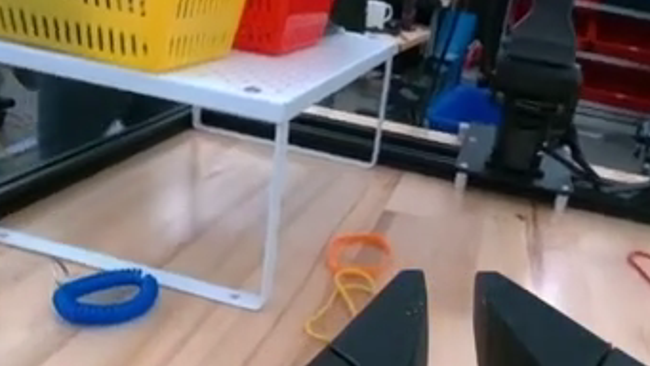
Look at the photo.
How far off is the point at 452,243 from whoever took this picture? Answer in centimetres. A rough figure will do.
52 centimetres.

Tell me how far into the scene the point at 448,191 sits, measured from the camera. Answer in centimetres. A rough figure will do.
Somewhere near 63 centimetres.

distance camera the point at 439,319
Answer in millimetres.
Roughly 407 millimetres.

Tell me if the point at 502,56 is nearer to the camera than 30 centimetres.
No

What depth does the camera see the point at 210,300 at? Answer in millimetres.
Roughly 400 millimetres from the viewpoint.

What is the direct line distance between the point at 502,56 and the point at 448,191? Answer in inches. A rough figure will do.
Roughly 6 inches.

